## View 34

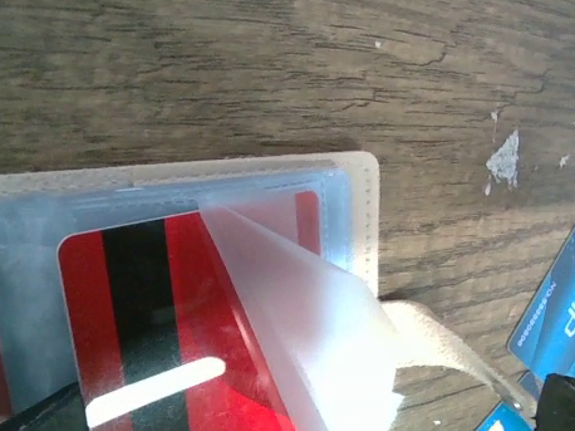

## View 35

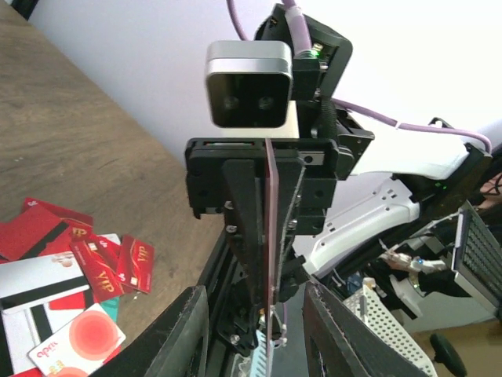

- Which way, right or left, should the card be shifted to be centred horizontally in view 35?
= right
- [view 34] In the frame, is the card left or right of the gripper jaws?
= right
